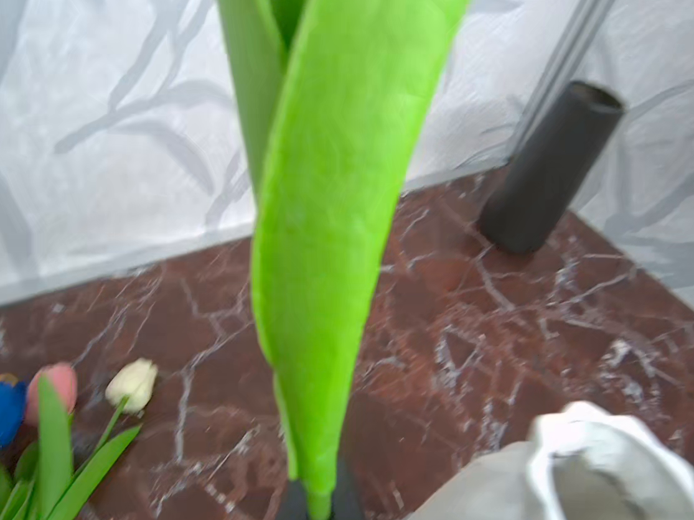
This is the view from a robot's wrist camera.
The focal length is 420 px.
Verify: width of the dark cylindrical vase at (523, 210) > 1 in? Write 1 for yes and 0 for no. -> 1
Between the white vase at (606, 514) and the white tulip at (133, 381), which is nearer the lens? Reply in plain English. -> Comparing the white tulip at (133, 381) and the white vase at (606, 514), the smaller distance from the camera belongs to the white vase.
What distance is there between the white vase at (606, 514) and the white tulip at (133, 381)? Answer in inches. Reply in plain English. -> The vector from the white vase at (606, 514) to the white tulip at (133, 381) has a length of 13.4 in.
What's the camera's distance to the dark cylindrical vase at (523, 210)? Answer in inches. Reply in plain English. -> The camera is separated from the dark cylindrical vase at (523, 210) by 22.3 in.
